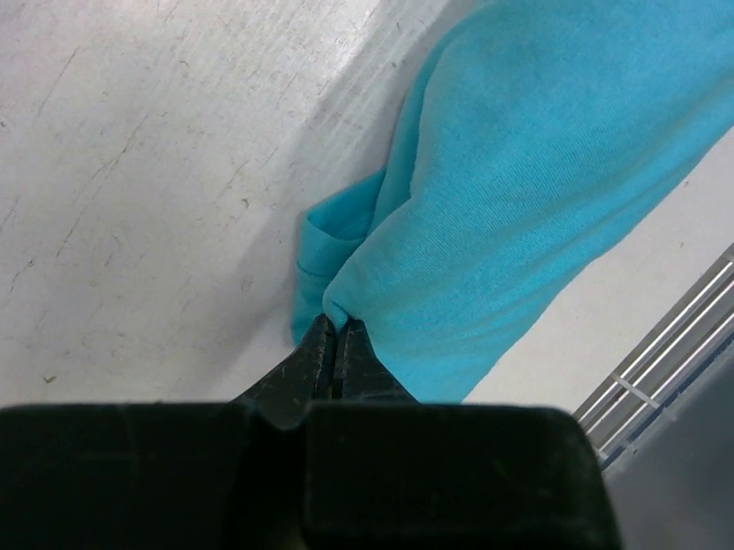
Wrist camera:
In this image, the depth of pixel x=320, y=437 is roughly 1.4 in.
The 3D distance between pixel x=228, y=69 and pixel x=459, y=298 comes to 3.9 in.
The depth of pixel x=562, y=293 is 9.1 in.
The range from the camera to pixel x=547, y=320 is 9.4 in.
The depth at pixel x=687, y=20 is 4.0 in.
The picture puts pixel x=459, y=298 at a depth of 5.2 in.
